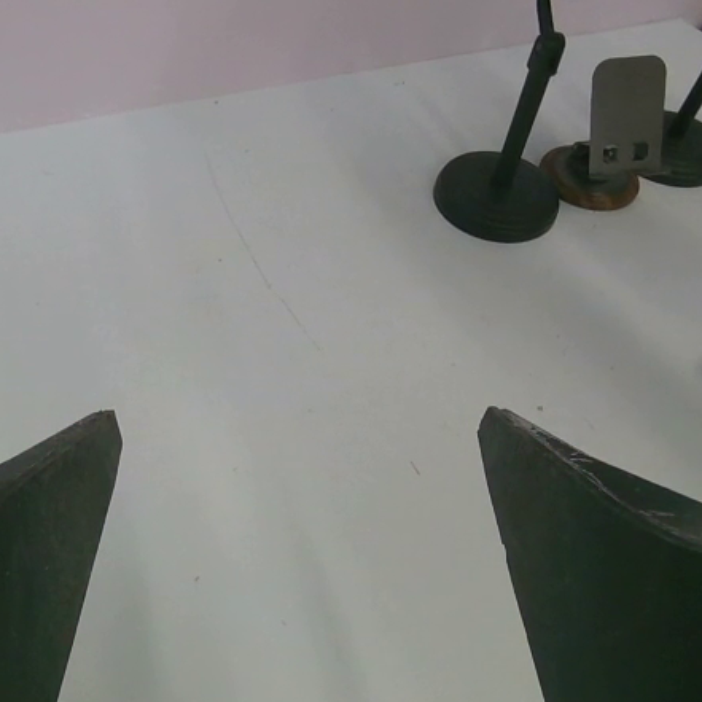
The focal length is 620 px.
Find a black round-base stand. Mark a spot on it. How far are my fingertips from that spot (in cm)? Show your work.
Where the fingertips would meet: at (300, 419), depth: about 14.9 cm
Black round-base stand: at (516, 212), depth: about 54.2 cm
Forward = object depth - fingertip depth = 54.2 - 14.9 = 39.3 cm
Right of the fingertips: about 18.4 cm
Down from the fingertips: about -13.4 cm
Total distance = sqrt(forward^2 + right^2 + down^2) = sqrt(39.3^2 + 18.4^2 + (-13.4)^2) = 45.4 cm
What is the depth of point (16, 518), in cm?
9.8
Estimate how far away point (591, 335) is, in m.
0.480
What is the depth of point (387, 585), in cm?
36.0
